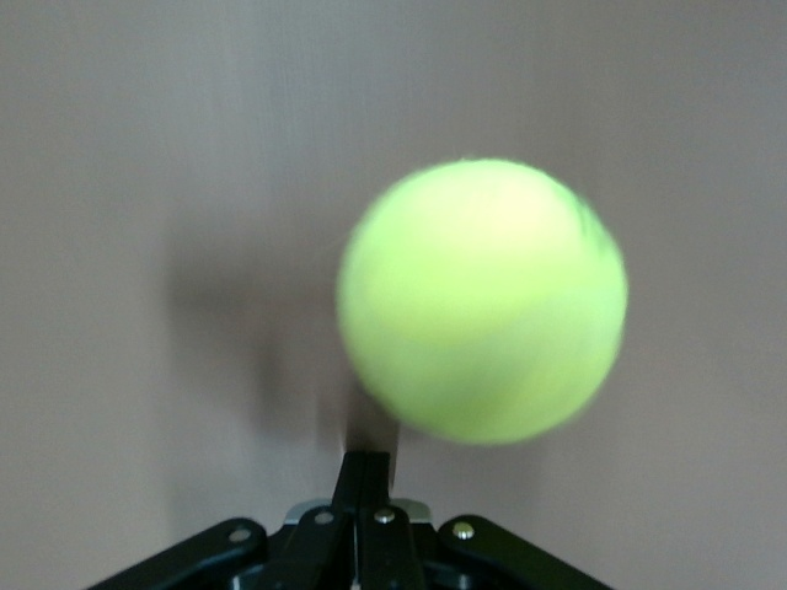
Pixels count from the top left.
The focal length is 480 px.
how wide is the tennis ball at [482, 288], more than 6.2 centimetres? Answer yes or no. yes
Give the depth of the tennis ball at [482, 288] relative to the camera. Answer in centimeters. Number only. 14
